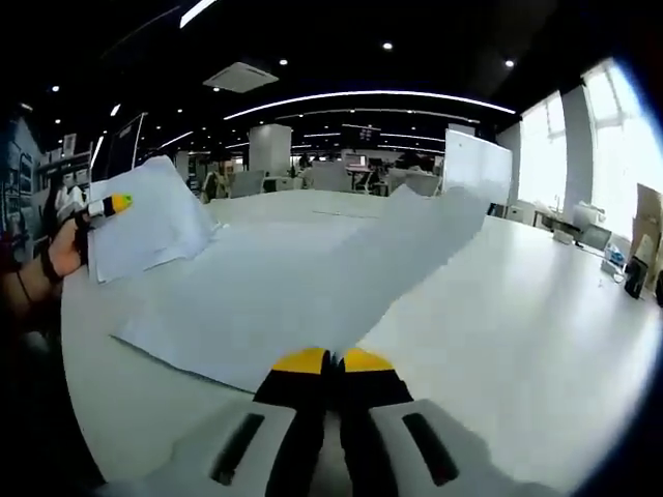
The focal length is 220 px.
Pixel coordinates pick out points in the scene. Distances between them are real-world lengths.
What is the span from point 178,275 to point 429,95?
452.7 cm

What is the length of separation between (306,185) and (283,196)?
290.2cm

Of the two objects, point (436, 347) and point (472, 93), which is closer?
point (436, 347)

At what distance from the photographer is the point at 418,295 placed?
0.646ft

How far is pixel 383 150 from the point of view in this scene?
16.510ft

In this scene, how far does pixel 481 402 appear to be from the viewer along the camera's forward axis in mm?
80

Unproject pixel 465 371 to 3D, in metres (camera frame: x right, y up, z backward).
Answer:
(0.086, -0.077, -0.106)

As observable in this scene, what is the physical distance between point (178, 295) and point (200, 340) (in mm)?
75

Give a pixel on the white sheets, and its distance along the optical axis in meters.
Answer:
(301, 280), 0.219 meters

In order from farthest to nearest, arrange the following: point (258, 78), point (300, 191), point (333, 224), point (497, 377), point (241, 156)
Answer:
point (241, 156)
point (258, 78)
point (300, 191)
point (333, 224)
point (497, 377)

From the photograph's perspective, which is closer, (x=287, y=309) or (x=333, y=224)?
(x=287, y=309)

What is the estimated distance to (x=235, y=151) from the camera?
4.78 meters

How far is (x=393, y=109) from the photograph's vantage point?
4.36m

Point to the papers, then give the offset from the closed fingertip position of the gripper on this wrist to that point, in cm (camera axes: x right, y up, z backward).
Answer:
(145, 232), offset (-30.4, 8.6, -12.1)

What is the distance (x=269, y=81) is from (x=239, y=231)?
3.68 meters

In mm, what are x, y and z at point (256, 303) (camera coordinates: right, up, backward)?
(-64, -44, -174)

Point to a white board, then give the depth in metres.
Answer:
(477, 166), 1.589 metres

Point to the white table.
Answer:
(517, 341)

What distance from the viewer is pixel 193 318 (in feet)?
0.47

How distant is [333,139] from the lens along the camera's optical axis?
5110 mm

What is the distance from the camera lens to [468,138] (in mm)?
1486
